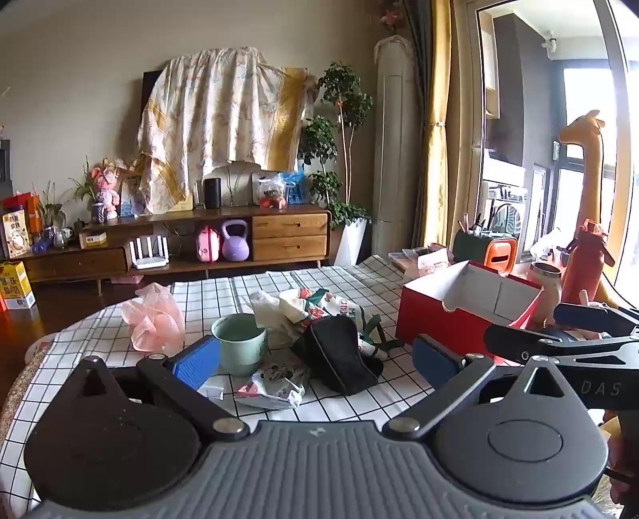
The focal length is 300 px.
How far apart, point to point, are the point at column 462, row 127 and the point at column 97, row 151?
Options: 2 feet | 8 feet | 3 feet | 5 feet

8 feet

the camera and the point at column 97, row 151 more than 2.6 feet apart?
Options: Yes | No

Yes

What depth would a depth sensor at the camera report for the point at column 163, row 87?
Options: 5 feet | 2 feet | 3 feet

5 feet

